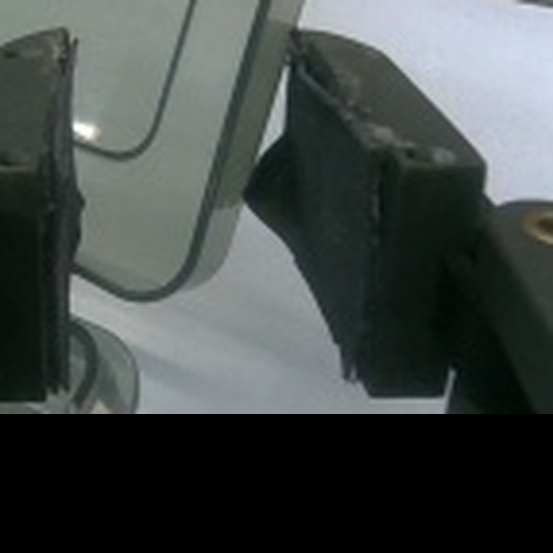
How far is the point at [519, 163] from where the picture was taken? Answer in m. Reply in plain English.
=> Along the camera's viewing axis, the point at [519, 163] is 0.141 meters out.
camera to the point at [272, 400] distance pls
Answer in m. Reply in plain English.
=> The depth of the point at [272, 400] is 0.125 meters.
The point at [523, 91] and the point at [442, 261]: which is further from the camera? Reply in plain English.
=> In this photo, of the point at [523, 91] and the point at [442, 261], the more distant one is the point at [523, 91].
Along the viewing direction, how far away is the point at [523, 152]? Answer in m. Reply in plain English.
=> The camera sees the point at [523, 152] at a depth of 0.142 meters.
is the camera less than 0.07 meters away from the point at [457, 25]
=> nope
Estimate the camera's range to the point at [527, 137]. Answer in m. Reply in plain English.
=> Seen from the camera, the point at [527, 137] lies at a depth of 0.143 meters.
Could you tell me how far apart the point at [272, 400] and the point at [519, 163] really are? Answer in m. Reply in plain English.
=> The point at [519, 163] lies at a distance from the point at [272, 400] of about 0.054 meters.
